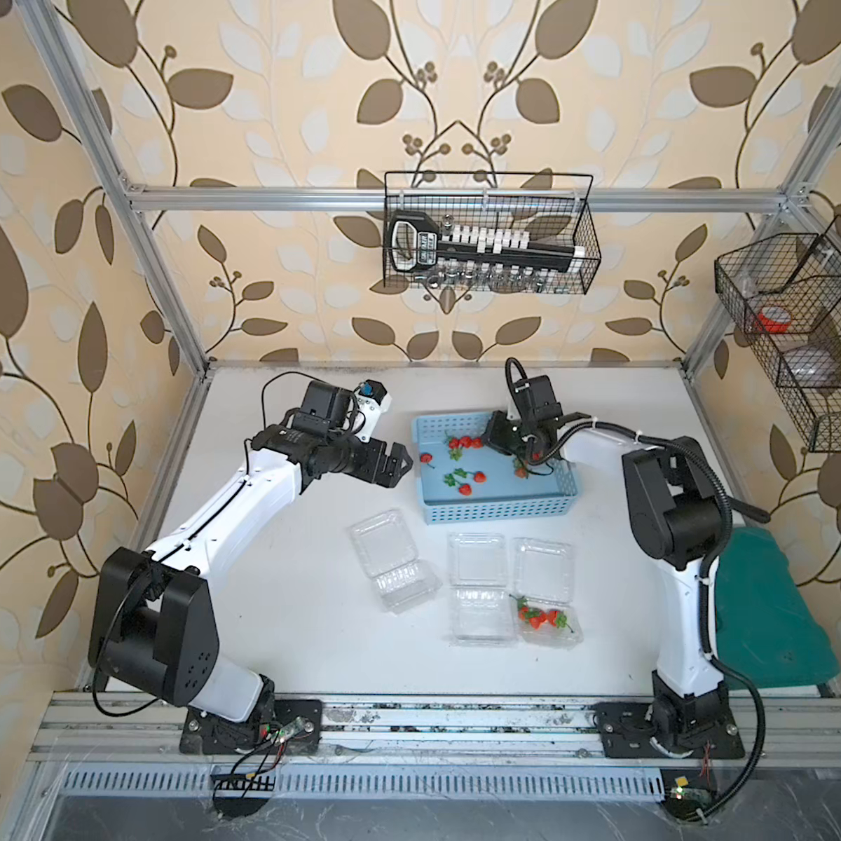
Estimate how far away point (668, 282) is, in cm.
110.1
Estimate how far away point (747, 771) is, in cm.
69.7
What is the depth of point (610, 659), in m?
0.820
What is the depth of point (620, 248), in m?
1.037
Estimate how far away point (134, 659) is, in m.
0.445
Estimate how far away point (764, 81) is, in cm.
80.7
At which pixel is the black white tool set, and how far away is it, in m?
(445, 254), 0.874 m
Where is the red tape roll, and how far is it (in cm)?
(771, 319), 82.9 cm
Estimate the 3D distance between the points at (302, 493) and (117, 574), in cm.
21.8
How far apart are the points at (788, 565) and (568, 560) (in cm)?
35.8
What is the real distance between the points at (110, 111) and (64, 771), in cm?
101.1
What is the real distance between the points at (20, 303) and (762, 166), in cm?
122.2
